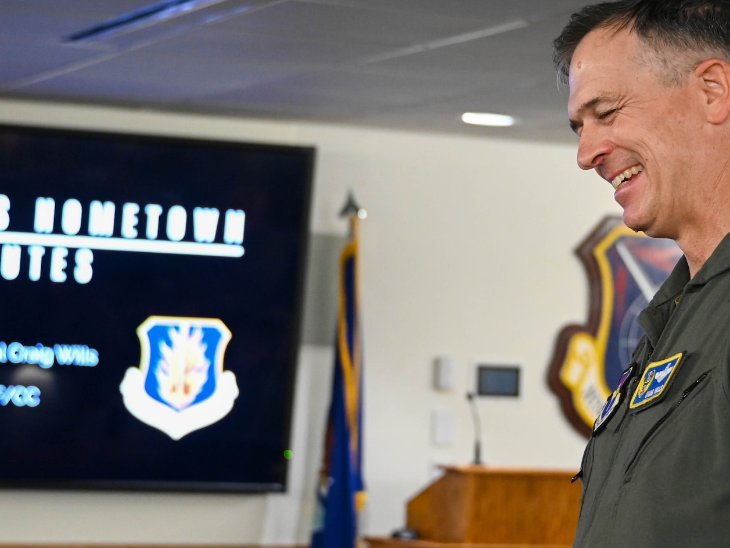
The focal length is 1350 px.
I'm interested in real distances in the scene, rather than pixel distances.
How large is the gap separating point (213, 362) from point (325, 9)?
2.20 meters

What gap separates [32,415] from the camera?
5337mm

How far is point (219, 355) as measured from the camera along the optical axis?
18.2 ft

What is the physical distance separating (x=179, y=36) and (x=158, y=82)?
85cm

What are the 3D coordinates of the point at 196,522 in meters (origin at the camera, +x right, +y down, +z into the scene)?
(-0.72, 1.06, 5.71)

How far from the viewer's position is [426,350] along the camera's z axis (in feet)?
19.9

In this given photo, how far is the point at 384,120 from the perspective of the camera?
18.7ft

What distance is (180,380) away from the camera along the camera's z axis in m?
5.50

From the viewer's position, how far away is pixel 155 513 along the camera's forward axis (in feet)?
18.5

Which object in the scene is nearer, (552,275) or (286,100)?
(286,100)

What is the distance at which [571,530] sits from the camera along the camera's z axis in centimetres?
542

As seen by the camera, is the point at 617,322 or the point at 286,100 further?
the point at 617,322

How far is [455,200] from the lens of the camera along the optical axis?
20.1ft

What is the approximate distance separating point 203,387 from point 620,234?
2115 millimetres

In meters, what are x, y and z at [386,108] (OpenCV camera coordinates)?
(0.08, -0.66, 5.41)

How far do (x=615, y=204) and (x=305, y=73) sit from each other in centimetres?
223

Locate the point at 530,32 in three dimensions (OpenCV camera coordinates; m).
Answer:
(0.47, -0.68, 3.87)

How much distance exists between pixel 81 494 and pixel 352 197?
1.72 m

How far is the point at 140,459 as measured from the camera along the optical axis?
5486 mm

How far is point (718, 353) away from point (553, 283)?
5.08m
